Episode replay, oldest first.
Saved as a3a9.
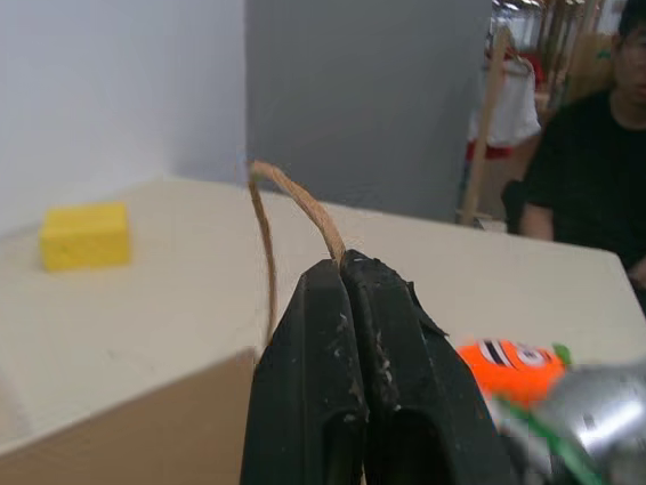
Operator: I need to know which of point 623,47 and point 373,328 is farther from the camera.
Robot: point 623,47
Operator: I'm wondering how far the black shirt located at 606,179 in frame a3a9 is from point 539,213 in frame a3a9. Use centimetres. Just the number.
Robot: 14.1
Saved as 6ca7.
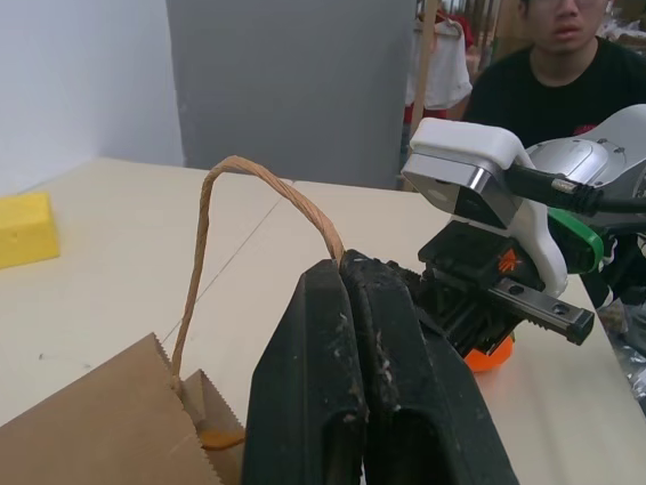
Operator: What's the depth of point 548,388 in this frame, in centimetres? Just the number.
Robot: 37.2
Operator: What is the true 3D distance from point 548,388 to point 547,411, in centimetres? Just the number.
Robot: 2.6
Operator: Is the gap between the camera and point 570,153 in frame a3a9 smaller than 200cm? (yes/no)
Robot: Yes
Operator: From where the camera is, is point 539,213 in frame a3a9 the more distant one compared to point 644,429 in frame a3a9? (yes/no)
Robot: Yes
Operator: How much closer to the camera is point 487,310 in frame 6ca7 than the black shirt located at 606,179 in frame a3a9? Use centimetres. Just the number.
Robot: 71.0
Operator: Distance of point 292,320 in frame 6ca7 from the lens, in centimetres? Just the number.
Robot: 7.3
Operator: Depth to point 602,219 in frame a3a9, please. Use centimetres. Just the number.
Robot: 94.1
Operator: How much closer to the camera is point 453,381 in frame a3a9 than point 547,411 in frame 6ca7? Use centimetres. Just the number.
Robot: 28.8
